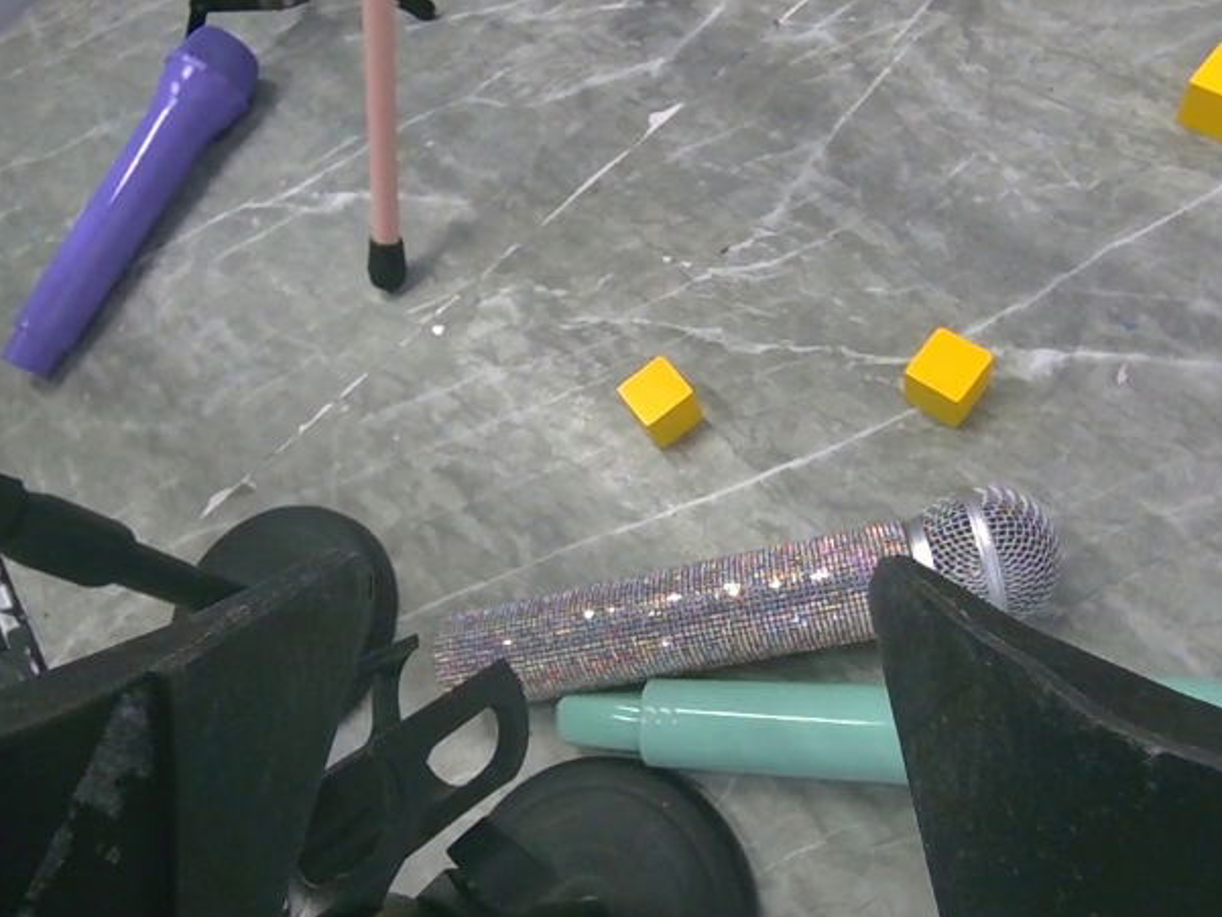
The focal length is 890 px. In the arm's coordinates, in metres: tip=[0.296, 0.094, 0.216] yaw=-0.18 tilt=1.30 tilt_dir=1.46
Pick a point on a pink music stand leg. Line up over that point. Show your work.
Pink music stand leg: at (387, 261)
Going straight down, the gripper lands at: (759, 722)
Offset right in the image ≈ -0.180 m
Offset up in the image ≈ 0.236 m
Image right, in the arm's axes = (cos(yaw), sin(yaw)) = (cos(-0.18), sin(-0.18)) = (0.984, -0.179)
Image up, in the arm's axes = (-sin(yaw), cos(yaw)) = (0.179, 0.984)
Move = offset right × image right + offset up × image up = -0.180 × (0.984, -0.179) + 0.236 × (0.179, 0.984) = (-0.135, 0.264) m
New position = tip + move = (0.296, 0.094) + (-0.135, 0.264) = (0.161, 0.358) m
Length of the move = √((-0.135)² + 0.264²) = 0.297 m
Lined up already (within 0.02 m)? 0.297 ≥ 0.02, so no
